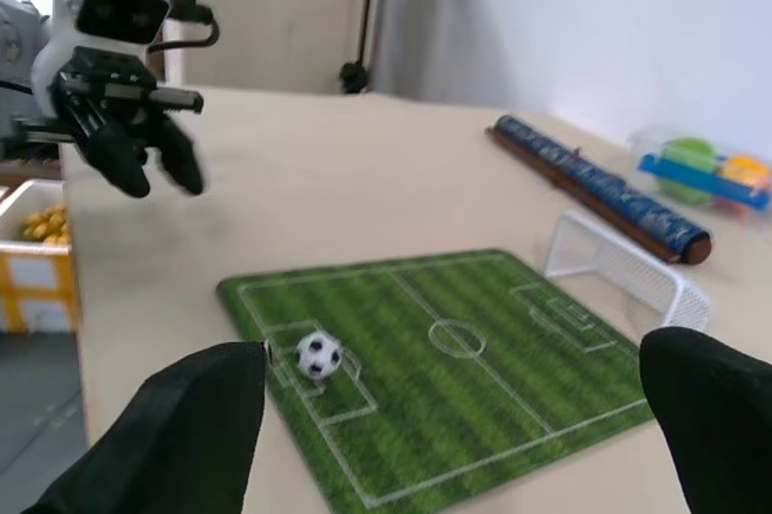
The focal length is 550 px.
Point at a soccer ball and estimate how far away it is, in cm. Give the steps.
Position in the image: (319, 352)
Opposite edges: (319, 331), (319, 378)
Span in pixels = 378 - 331 = 47 px
Physical span ≈ 2.4 cm
Depth = focal length * physical span / span in pixels = 550 * 2.4 / 47 = 28.1 cm
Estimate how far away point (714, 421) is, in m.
0.078
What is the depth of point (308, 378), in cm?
28.2
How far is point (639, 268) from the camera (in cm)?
38.2
